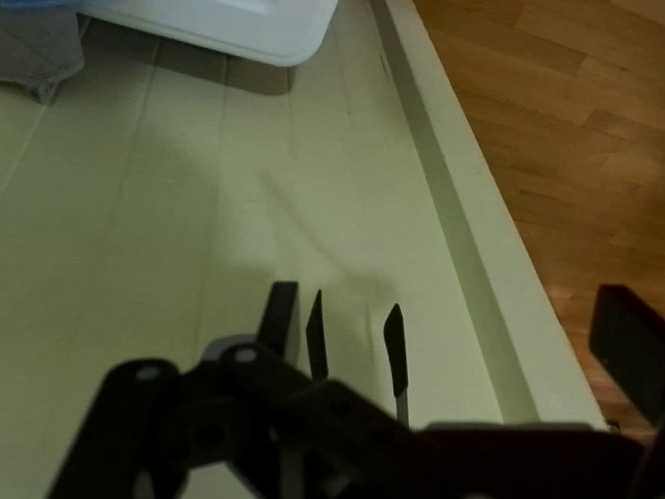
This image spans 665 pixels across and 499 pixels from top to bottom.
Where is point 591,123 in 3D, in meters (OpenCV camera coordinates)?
(0.658, -0.320, 1.382)

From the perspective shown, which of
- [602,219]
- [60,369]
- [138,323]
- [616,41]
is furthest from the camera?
[602,219]

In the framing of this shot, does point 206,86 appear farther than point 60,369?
Yes

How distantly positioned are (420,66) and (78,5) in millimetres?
523

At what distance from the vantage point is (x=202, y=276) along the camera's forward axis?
0.47 m

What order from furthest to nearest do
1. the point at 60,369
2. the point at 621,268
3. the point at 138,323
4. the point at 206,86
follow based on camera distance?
1. the point at 621,268
2. the point at 206,86
3. the point at 138,323
4. the point at 60,369

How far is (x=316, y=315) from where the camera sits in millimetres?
476

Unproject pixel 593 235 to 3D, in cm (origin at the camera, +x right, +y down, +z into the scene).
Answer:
(79.7, -4.3, 166.4)

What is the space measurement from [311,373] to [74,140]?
0.32 metres

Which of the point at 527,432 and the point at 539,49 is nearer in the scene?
the point at 527,432

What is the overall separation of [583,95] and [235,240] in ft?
3.71

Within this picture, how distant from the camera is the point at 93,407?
98 millimetres

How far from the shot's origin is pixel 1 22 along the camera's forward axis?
19.35 inches

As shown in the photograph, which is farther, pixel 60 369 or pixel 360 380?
pixel 360 380

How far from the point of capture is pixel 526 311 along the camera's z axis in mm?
526

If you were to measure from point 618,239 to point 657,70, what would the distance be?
1.892ft

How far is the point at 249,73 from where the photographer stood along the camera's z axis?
742mm

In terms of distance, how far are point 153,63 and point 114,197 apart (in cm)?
25.9

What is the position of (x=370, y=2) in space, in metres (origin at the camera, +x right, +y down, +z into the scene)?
(0.078, -0.503, 1.111)

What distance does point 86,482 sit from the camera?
83mm

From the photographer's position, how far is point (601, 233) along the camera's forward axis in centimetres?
165.9

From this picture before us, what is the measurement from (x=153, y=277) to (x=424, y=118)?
0.46 meters

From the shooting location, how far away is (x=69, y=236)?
1.473 feet
